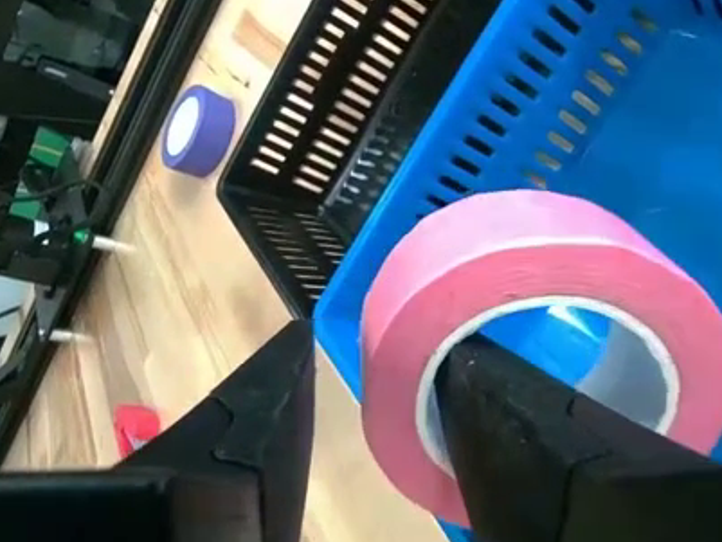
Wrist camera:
[request] Would a depth camera at this viewpoint give the pink tape roll near (521, 249) a lesser depth reading than the smooth blue tape roll near (200, 123)?
[reply] Yes
[request] Copying the photo's arrangement of the pink tape roll near (521, 249) and the smooth blue tape roll near (200, 123) onto a shelf, which side would the pink tape roll near (521, 249) occupy, right or left?
[reply] Right
[request] Sweeping your eyes across from the right edge, would the pink tape roll near (521, 249) be seen after or before the midpoint?
[reply] Before
[request] Would a rule saying the gripper must be to the left of the smooth blue tape roll near (200, 123), in the camera's view, be satisfied?
[reply] No
[request] Turning the image 90 degrees counterclockwise, in which half would the blue basket near (672, 81) land, top or bottom?
[reply] Top
